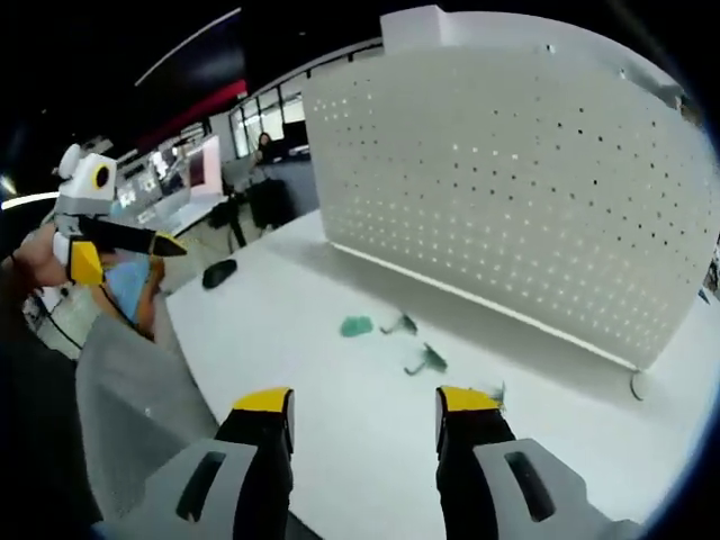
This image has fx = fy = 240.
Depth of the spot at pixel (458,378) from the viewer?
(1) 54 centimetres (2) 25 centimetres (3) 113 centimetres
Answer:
2
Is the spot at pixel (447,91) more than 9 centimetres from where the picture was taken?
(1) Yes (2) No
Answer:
1
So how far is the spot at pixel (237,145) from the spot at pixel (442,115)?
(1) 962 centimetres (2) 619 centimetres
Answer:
2
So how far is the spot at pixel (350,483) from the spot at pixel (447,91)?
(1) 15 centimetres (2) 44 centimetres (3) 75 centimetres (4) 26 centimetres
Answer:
2
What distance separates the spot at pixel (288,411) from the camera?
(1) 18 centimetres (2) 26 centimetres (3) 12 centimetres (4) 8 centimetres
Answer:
4
